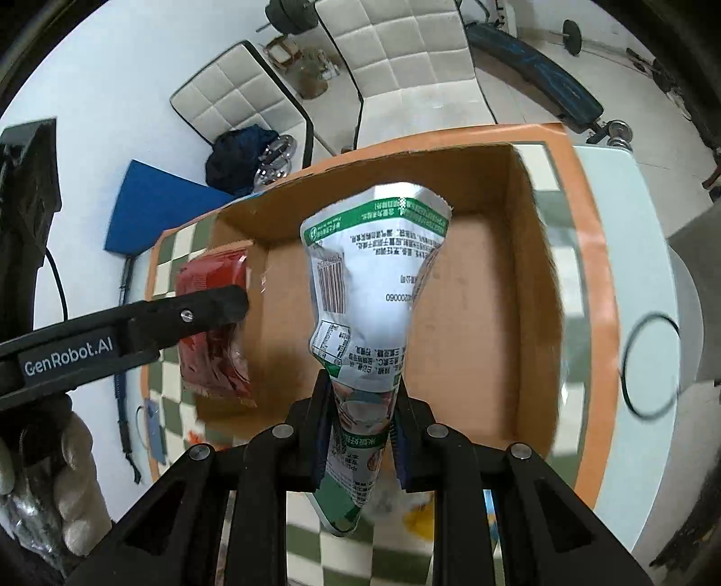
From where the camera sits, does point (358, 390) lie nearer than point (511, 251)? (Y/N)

Y

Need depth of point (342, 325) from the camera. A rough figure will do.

Looks like 4in.

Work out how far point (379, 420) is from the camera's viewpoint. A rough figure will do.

3in or so.

